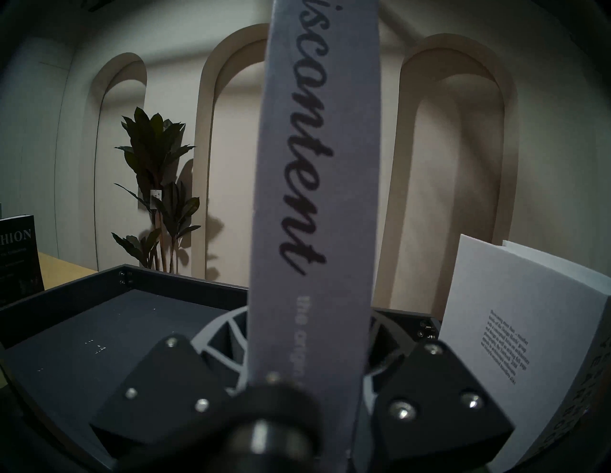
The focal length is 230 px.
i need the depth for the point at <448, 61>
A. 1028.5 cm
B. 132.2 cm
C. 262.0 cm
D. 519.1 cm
B.
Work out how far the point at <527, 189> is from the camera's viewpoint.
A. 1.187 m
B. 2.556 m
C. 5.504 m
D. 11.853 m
A.
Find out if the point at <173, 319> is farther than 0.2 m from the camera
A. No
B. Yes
B.
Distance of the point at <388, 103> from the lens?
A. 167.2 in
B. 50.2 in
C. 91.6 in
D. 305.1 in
B.
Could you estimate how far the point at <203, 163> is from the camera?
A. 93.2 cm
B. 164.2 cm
B.
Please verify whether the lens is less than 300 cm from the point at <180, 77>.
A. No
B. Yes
B.
